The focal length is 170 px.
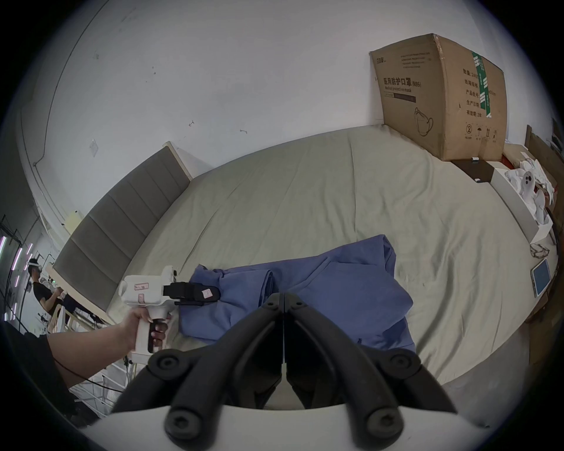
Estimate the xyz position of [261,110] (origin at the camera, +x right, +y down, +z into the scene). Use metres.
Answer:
(-0.124, -0.716, 0.873)

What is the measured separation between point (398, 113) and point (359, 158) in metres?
0.47

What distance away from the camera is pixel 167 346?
26.2 centimetres

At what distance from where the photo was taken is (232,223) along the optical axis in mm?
516

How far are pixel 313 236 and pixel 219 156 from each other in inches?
41.40

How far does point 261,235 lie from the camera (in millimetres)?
429

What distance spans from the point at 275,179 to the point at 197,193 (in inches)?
20.23

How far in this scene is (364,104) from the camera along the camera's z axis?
0.77 meters

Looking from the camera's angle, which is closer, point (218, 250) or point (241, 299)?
point (241, 299)

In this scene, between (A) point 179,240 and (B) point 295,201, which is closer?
(B) point 295,201

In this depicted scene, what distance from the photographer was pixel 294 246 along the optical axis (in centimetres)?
36.9

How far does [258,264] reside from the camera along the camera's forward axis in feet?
1.18

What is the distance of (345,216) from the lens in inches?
15.02

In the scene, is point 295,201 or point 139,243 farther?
point 139,243

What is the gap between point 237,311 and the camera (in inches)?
11.25

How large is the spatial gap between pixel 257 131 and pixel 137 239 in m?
0.98

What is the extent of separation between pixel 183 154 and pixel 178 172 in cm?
15.6

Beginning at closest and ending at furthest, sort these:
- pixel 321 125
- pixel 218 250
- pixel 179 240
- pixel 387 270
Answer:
1. pixel 387 270
2. pixel 218 250
3. pixel 179 240
4. pixel 321 125

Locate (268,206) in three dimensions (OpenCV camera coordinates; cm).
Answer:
(-4.1, -6.1, 51.5)

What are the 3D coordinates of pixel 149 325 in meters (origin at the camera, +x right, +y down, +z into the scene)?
(-0.282, 0.213, 0.237)

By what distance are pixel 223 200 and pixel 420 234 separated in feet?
2.21

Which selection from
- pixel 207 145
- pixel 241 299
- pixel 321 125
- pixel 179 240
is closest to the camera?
pixel 241 299

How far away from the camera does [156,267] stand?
19.70 inches
